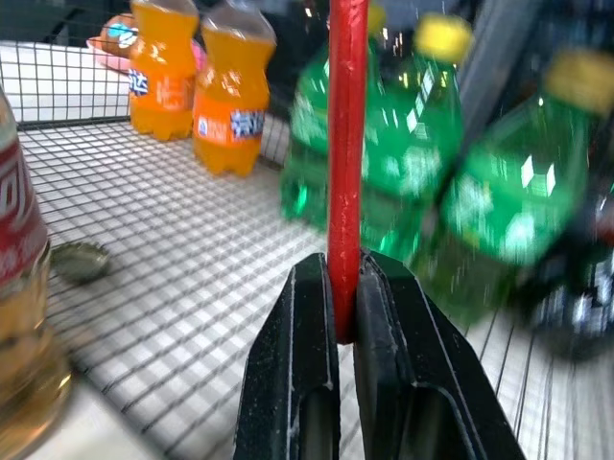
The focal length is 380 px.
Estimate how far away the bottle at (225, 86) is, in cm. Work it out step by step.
Real size ≈ 5.6 cm
Endpoints: (197, 84), (268, 90)
Size in the image = √((268 - 197)² + (90 - 84)²) = 71 px
Depth = focal length × real size / size in the image = 380 × 5.6 / 71 = 30.0 cm
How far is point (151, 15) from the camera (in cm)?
31.5
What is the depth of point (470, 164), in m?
0.210
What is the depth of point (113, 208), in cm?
25.5
